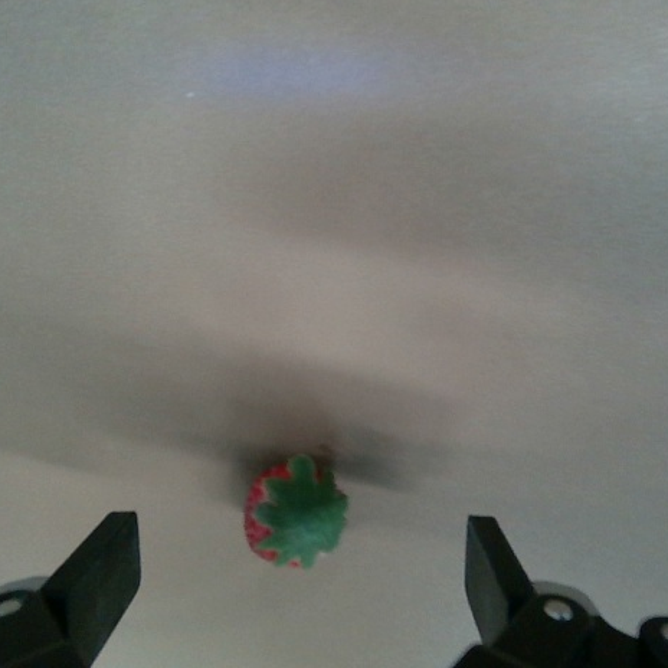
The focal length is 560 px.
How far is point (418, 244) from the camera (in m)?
0.149
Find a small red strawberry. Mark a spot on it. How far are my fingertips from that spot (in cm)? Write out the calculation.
Where the fingertips would meet: at (308, 527), depth ≈ 16.4 cm
Small red strawberry: at (294, 506), depth ≈ 16.1 cm
Forward = object depth - fingertip depth = 16.1 - 16.4 = -0.3 cm
Right of the fingertips ≈ -0.4 cm
Down from the fingertips ≈ -0.7 cm
Straight-line distance = √(forward² + right² + down²) = √((-0.3)² + (-0.4)² + (-0.7)²) = 0.9 cm
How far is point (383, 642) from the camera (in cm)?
21.7
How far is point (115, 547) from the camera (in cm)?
13.5
